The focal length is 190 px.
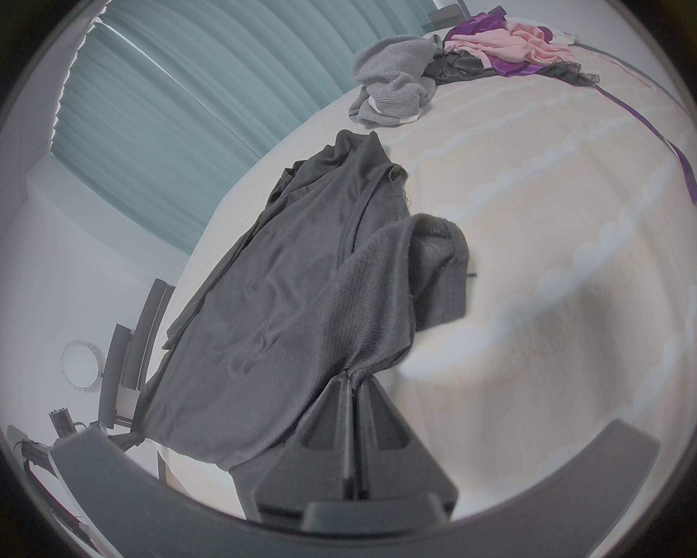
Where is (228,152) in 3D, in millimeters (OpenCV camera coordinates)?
(-968, -1013, 1189)

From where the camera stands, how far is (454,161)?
138mm

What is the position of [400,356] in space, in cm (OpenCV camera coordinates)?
(2.7, 4.0, 9.2)

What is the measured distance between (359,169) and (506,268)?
0.497 feet

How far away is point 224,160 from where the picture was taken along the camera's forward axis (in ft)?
4.05

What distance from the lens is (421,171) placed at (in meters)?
0.15

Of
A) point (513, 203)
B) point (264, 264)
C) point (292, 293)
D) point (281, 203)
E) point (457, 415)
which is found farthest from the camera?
point (281, 203)

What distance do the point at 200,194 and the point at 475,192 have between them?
2150 mm

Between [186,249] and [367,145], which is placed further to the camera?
[186,249]

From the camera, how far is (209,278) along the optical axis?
0.34m

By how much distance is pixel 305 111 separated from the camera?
103.8 centimetres

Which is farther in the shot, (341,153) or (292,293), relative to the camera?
(341,153)

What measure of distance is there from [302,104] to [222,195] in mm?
1082

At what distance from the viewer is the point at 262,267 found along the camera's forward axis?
0.719 feet

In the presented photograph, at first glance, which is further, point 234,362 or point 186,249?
point 186,249

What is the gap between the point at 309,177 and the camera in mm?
242

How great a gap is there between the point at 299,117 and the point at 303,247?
1.45 metres

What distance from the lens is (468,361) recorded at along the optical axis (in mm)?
77

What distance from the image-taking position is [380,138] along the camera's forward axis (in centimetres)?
22.9

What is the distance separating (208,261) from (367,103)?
0.53 meters

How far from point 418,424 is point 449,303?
0.205ft

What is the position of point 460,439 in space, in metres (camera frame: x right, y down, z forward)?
(0.049, 0.071, 0.061)

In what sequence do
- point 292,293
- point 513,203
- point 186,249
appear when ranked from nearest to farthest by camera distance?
point 513,203, point 292,293, point 186,249
